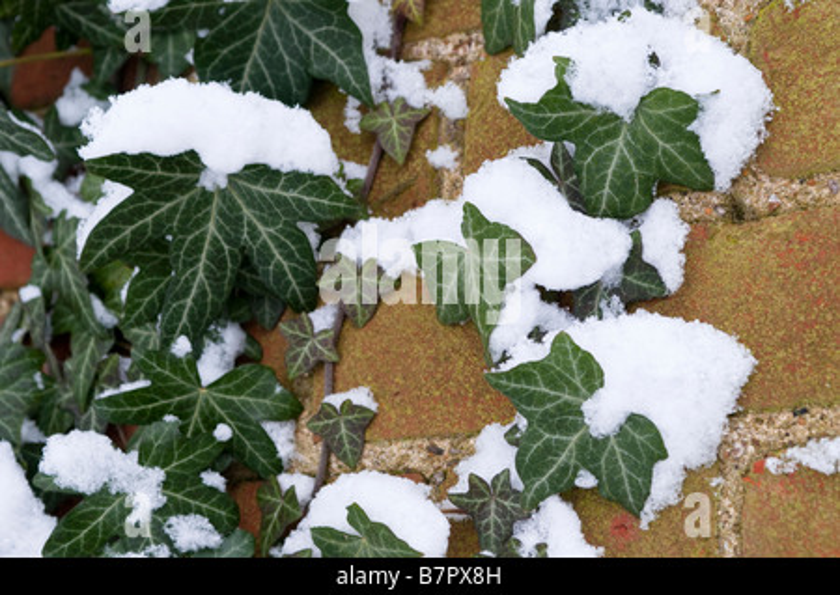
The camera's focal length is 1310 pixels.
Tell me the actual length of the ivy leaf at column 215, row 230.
I make the ivy leaf at column 215, row 230 about 9.3 centimeters.

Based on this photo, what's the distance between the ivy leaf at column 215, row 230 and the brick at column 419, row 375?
roughly 9.0 centimeters

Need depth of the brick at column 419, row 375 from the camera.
Roughly 45.2 centimeters.

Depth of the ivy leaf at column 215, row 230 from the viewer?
The depth is 46.6 centimeters.

